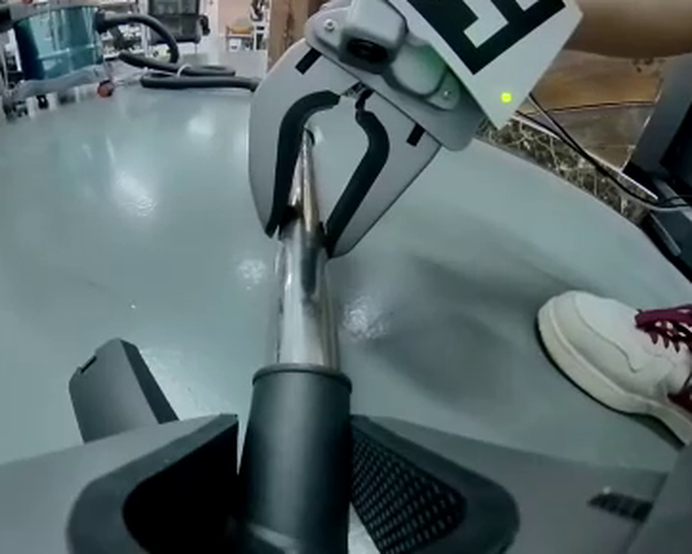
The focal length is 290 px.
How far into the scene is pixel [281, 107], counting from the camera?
5.5 inches
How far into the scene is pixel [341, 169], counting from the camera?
17.1 inches
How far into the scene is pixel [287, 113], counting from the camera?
5.6 inches
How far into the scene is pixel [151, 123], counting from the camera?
19.3 inches
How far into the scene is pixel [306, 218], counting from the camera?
7.0 inches
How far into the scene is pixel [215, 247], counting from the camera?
9.7 inches
